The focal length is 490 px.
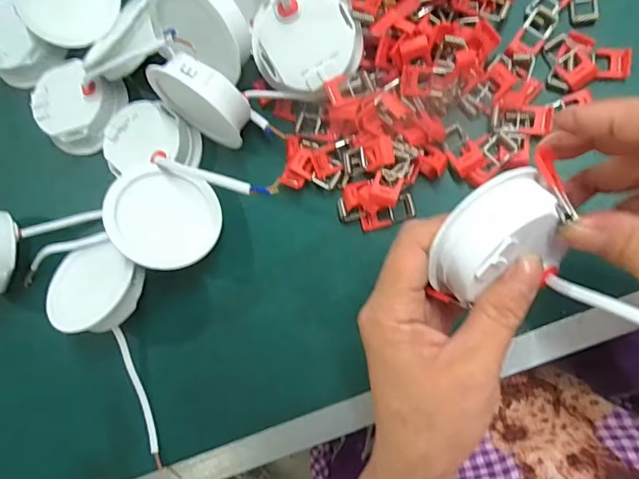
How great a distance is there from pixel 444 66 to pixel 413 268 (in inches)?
6.61

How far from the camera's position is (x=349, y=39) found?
1.014 feet

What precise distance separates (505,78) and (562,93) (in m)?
0.038

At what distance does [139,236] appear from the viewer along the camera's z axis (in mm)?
316

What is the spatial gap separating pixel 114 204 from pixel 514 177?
0.243m

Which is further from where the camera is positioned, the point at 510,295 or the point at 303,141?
the point at 303,141

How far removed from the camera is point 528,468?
28.8 cm

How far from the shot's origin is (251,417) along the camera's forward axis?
0.339 m

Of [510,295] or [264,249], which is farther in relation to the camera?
[264,249]

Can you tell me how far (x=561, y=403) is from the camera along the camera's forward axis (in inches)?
12.63

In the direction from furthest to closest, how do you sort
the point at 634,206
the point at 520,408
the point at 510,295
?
the point at 520,408 → the point at 634,206 → the point at 510,295

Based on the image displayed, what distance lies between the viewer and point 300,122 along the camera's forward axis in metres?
0.341

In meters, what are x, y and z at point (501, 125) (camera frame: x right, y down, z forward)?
(0.117, -0.073, 0.308)

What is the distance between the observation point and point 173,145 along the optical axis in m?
0.347

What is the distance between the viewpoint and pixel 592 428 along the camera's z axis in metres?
0.306

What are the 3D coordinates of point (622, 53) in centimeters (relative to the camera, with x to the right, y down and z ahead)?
(19.0, -11.6, 29.5)

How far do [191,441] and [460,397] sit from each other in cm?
22.4

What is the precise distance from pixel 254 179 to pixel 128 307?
122 mm

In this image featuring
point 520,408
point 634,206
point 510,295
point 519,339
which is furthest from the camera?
point 520,408

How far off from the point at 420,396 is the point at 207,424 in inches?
7.72

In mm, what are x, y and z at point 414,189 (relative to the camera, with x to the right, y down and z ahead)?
(64, -33, 323)

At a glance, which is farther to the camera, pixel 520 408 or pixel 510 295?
pixel 520 408

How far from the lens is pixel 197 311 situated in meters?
0.353
